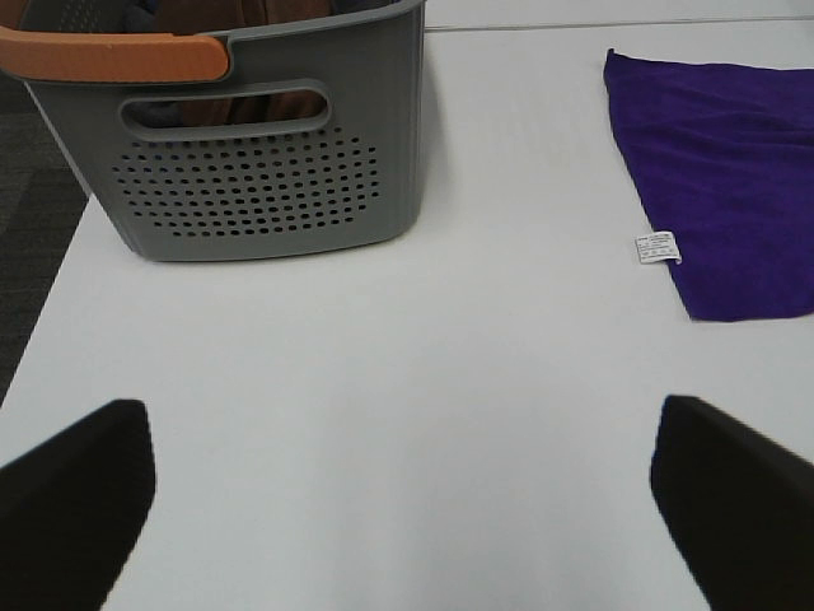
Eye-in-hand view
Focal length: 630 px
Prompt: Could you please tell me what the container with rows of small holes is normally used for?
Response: It is normally used for holding and carrying laundry or other household items.

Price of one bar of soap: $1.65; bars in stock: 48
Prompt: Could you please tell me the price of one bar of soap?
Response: $1.65 per bar

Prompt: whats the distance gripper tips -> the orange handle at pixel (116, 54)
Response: It measures 29.6 centimeters.

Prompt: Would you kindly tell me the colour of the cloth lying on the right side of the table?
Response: The cloth is dark purple.

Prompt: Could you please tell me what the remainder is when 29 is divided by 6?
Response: The remainder is 5, because 6 times 4 is 24 and 29 minus 24 is 5.

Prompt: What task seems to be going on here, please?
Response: Someone or something seems to be handling laundry, perhaps taking cloths from a basket to lay out or fold.

